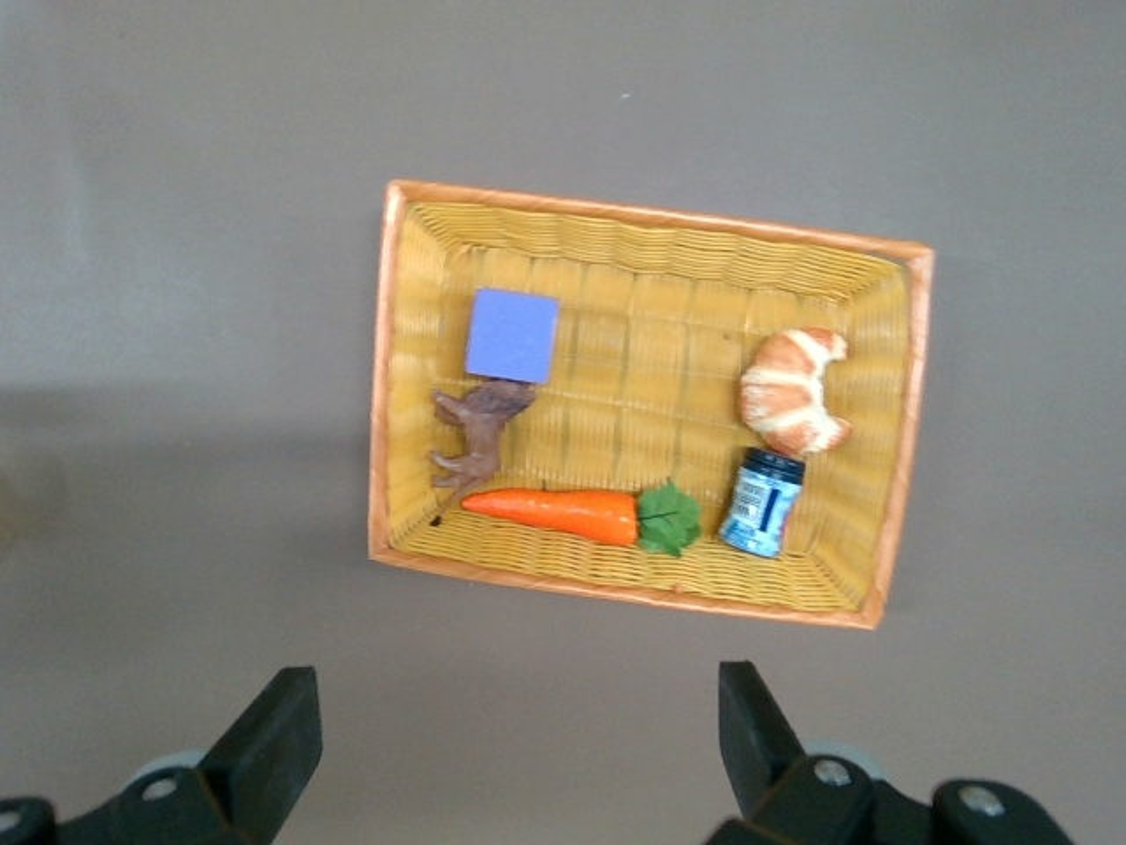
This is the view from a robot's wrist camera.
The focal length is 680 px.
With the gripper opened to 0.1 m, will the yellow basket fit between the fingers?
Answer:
No
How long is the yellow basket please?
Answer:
Approx. 0.399 m
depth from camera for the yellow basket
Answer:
Approx. 0.545 m
